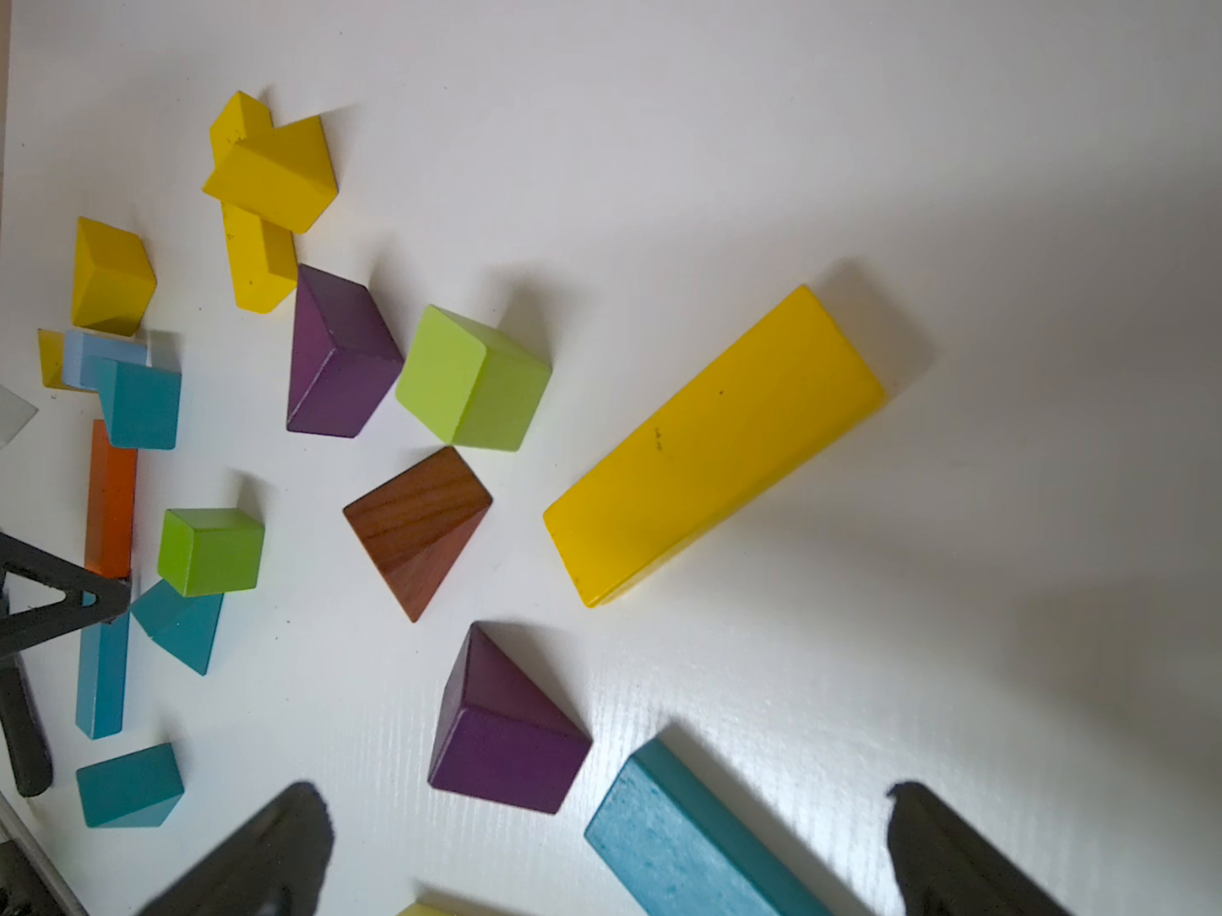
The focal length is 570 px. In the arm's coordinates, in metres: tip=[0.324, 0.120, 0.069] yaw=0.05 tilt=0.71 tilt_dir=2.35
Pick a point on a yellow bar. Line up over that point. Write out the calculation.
Yellow bar: at (790, 385)
Where the gripper would land: (724, 711)
Gap right in the picture ≈ 0.022 m
Gap up in the picture ≈ 0.075 m
Picture right, in the arm's axes = (cos(yaw), sin(yaw)) = (cos(0.05), sin(0.05)) = (0.999, 0.050)
Picture up, in the arm's axes = (-sin(yaw), cos(yaw)) = (-0.050, 0.999)
Move = gap right * picture right + gap up * picture up = 0.022 * (0.999, 0.050) + 0.075 * (-0.050, 0.999) = (0.018, 0.076) m
Goal = tip + move = (0.324, 0.120) + (0.018, 0.076) = (0.342, 0.196) m
Length of the move = sqrt(0.018^2 + 0.076^2) = 0.078 m
Already lined up (within 0.02 m)? 0.078 >= 0.02, so no
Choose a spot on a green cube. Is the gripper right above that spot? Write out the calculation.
Green cube: at (469, 382)
Where the gripper would land: (724, 711)
Gap right in the picture ≈ -0.061 m
Gap up in the picture ≈ 0.082 m
Picture right, in the arm's axes = (cos(yaw), sin(yaw)) = (cos(0.05), sin(0.05)) = (0.999, 0.050)
Picture up, in the arm's axes = (-sin(yaw), cos(yaw)) = (-0.050, 0.999)
Move = gap right * picture right + gap up * picture up = -0.061 * (0.999, 0.050) + 0.082 * (-0.050, 0.999) = (-0.065, 0.079) m
Goal = tip + move = (0.324, 0.120) + (-0.065, 0.079) = (0.259, 0.199) m
Length of the move = sqrt((-0.065)^2 + 0.079^2) = 0.102 m
Lined up (within 0.02 m)? 0.102 >= 0.02, so no
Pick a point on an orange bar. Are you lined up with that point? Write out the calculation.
Orange bar: at (109, 518)
Where the gripper would land: (724, 711)
Gap right in the picture ≈ -0.372 m
Gap up in the picture ≈ 0.048 m
Picture right, in the arm's axes = (cos(yaw), sin(yaw)) = (cos(0.05), sin(0.05)) = (0.999, 0.050)
Picture up, in the arm's axes = (-sin(yaw), cos(yaw)) = (-0.050, 0.999)
Move = gap right * picture right + gap up * picture up = -0.372 * (0.999, 0.050) + 0.048 * (-0.050, 0.999) = (-0.374, 0.029) m
Goal = tip + move = (0.324, 0.120) + (-0.374, 0.029) = (-0.050, 0.149) m
Length of the move = sqrt((-0.374)^2 + 0.029^2) = 0.375 m
Lined up (within 0.02 m)? 0.375 >= 0.02, so no
